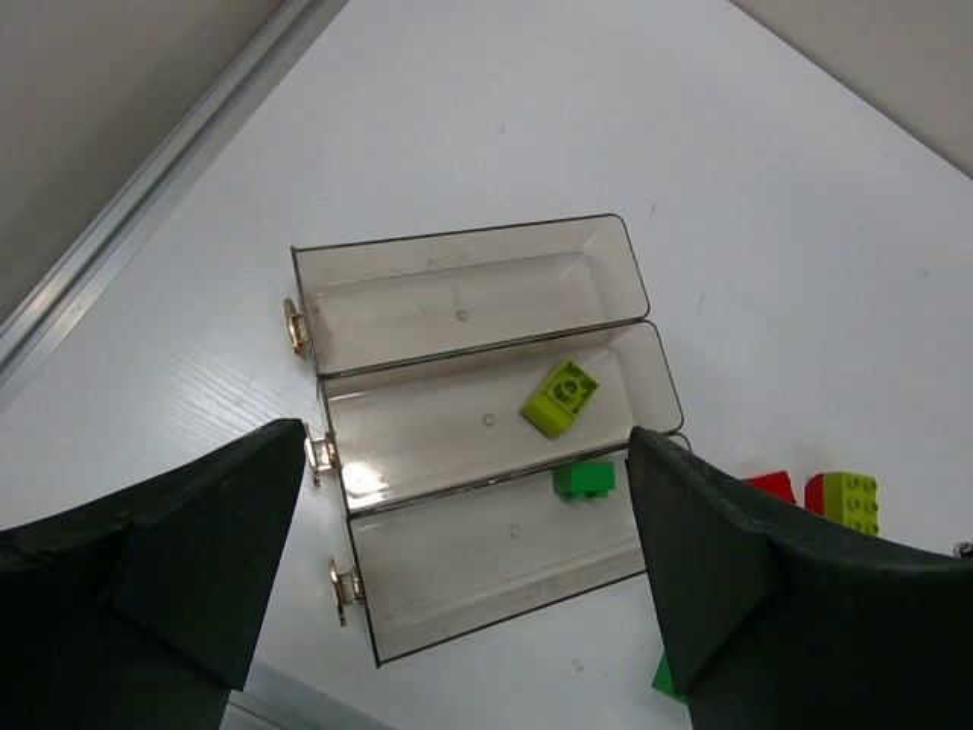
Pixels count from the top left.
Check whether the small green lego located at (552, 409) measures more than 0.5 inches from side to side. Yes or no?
yes
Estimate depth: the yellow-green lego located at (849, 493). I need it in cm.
44.8 centimetres
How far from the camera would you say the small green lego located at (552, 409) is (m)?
0.416 metres
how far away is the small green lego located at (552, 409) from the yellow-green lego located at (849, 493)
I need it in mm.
240 millimetres
